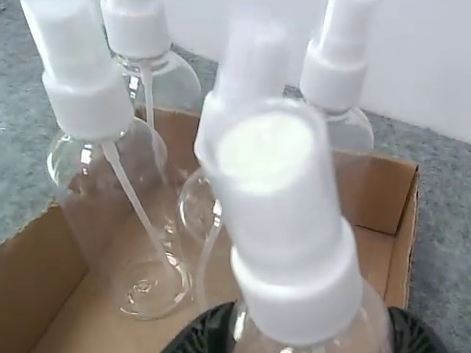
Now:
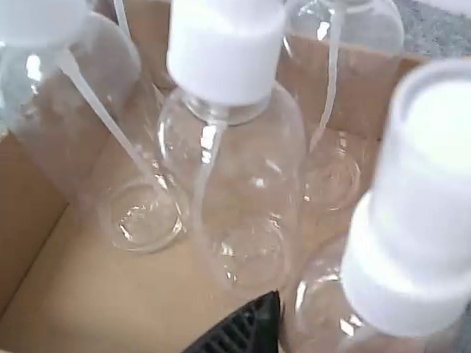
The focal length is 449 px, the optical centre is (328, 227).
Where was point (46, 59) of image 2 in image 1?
[96, 148]
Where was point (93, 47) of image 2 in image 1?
[132, 141]
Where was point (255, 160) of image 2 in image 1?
hidden
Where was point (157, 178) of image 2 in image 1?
[167, 256]
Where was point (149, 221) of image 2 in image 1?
[154, 292]
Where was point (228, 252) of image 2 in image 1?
hidden
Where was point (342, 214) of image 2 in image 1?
hidden
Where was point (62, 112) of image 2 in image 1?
[102, 190]
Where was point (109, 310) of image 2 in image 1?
out of view
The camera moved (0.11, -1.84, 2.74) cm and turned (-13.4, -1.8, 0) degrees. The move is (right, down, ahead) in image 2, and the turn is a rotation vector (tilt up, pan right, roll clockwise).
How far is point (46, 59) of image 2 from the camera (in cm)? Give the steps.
Match in image 1: (96, 148)
Lens distortion: small
Corrected for the turn = (96, 148) rotated by (13.4, 1.8, 0) degrees = (98, 35)
Disparity in x = 98 − 46 = 52 px
Pixels from centre = 98 − 328 = -230 px
Depth = (focal length × move right − pixels from centre × move ahead) ÷ disparity = (449 × 0.11 − (-230) × 2.74) ÷ 52 = (49.39 − (-630.2)) ÷ 52 = 679.59 ÷ 52 = 13.1 cm
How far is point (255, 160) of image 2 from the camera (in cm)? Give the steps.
Match in image 1: hidden, so can't triangulate
Depth ≈ 12.7 cm
